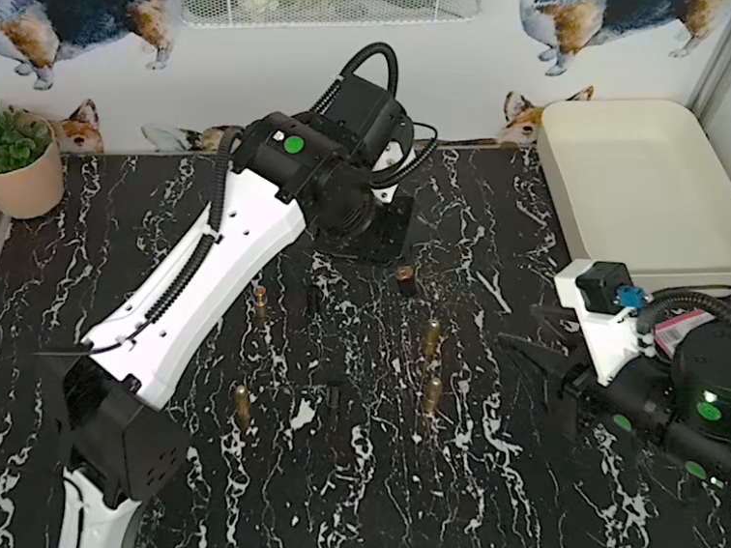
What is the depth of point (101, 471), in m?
0.533
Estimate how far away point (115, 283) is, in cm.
107.2
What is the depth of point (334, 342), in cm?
100.4
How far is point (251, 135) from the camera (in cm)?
56.4
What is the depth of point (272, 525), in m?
0.848
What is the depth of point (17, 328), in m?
1.022
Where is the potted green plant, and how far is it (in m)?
(13, 152), 1.055 m
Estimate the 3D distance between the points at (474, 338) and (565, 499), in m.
0.232
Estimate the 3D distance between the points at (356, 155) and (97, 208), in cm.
66.9
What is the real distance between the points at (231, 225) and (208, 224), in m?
0.018
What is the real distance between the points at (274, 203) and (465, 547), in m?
0.535
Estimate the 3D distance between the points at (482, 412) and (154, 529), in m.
0.430
